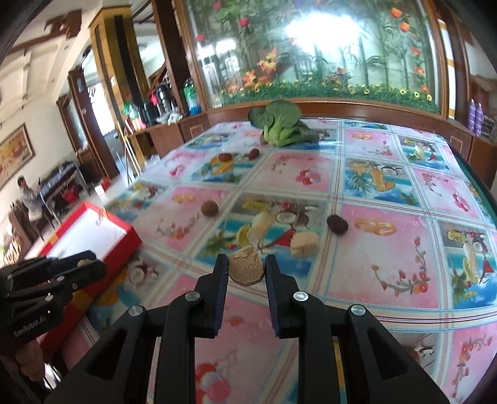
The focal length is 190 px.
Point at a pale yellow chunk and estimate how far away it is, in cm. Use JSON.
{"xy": [305, 244], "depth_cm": 16.3}
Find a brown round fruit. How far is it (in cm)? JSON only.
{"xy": [209, 208], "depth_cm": 25.0}
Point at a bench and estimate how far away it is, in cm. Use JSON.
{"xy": [388, 273], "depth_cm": 13.6}
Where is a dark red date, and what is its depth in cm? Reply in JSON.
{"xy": [338, 223], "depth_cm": 18.3}
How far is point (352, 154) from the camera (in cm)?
32.1
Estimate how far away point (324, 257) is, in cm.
17.1
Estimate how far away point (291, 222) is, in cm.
21.8
